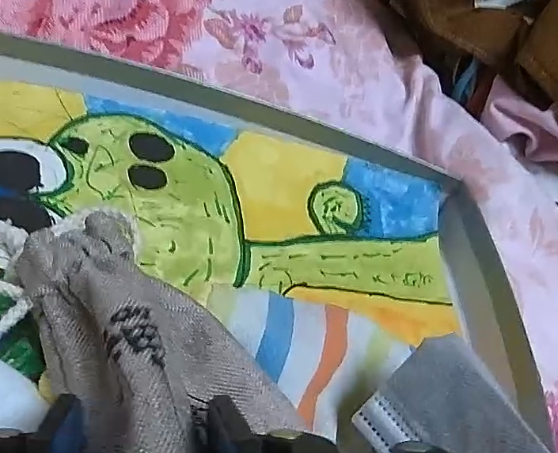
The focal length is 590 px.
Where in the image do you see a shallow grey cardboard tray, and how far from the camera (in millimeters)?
(488,268), 325 millimeters

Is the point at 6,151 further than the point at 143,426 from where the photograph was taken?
Yes

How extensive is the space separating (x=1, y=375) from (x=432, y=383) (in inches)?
5.51

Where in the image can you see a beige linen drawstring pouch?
(139, 347)

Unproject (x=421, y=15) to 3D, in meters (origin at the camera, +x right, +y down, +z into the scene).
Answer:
(0.121, -0.169, 0.449)

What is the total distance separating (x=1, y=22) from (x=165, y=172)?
147mm

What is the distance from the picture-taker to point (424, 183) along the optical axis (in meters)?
0.37

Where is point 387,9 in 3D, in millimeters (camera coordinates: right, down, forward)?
(100, -186, 486)

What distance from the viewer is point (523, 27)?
43.4cm

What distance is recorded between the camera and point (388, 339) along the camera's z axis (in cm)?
25.2

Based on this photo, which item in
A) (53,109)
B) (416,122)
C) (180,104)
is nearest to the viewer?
(53,109)

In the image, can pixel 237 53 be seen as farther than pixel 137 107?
Yes

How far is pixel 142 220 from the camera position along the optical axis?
27.9 centimetres

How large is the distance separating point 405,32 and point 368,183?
7.70 inches

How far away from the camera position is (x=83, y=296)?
164mm

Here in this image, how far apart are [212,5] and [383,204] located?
0.18 metres

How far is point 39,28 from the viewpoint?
1.100ft

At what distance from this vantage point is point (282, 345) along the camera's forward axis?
0.688 ft

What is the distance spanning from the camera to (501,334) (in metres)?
0.30
